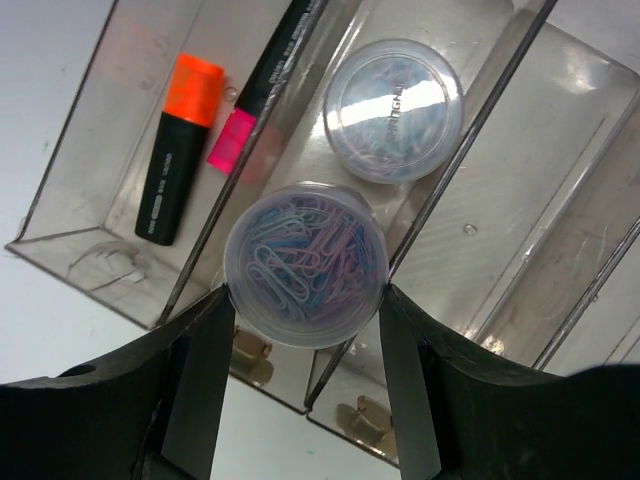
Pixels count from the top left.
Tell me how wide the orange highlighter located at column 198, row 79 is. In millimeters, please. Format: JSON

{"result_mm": 26}

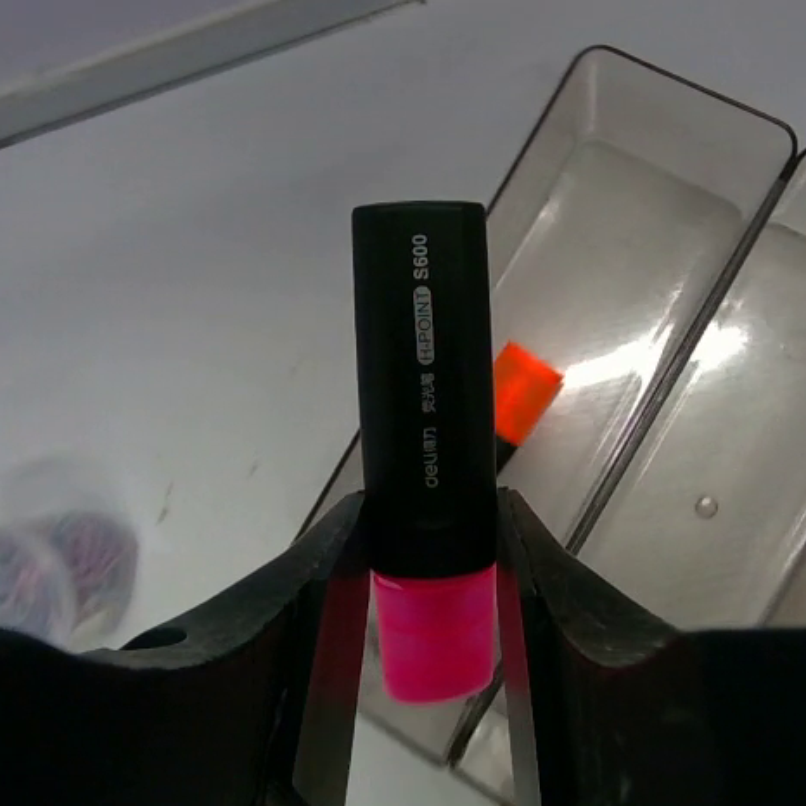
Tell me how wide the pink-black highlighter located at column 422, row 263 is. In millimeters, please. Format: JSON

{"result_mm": 25}

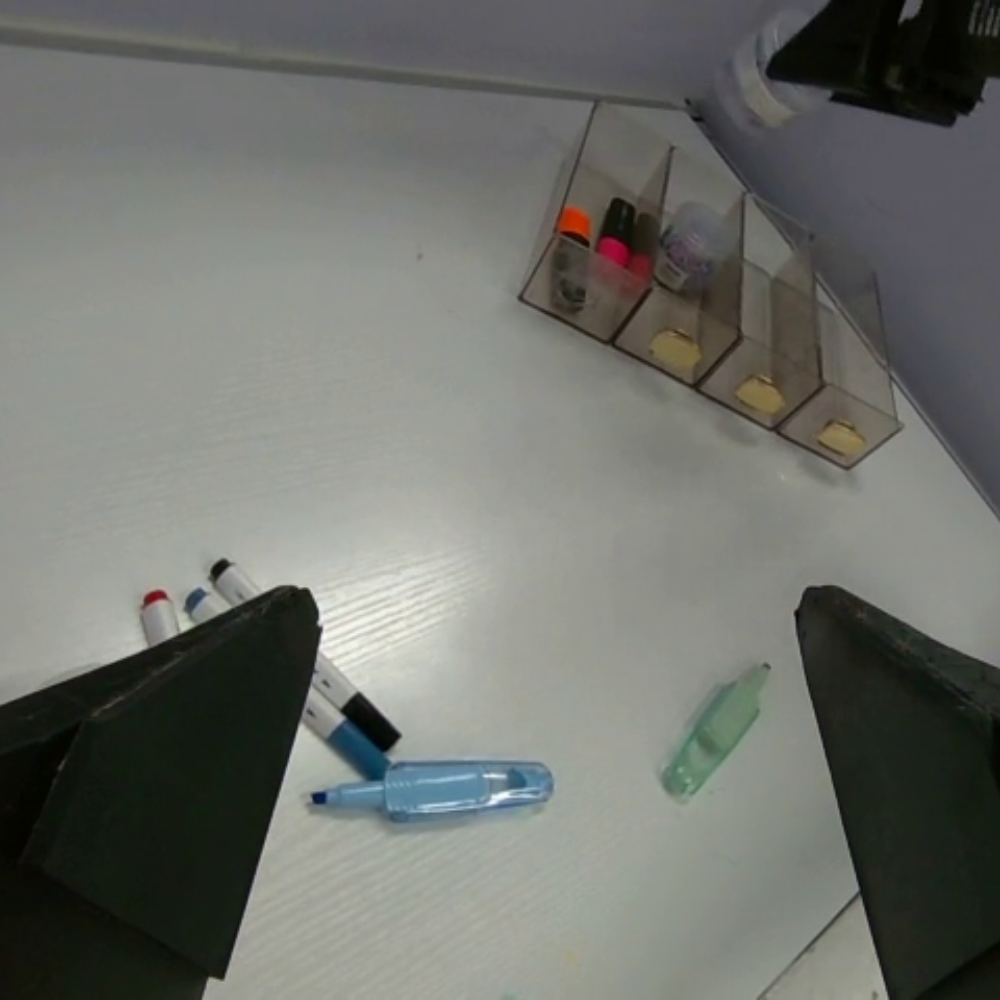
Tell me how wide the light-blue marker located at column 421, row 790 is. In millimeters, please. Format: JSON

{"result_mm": 24}

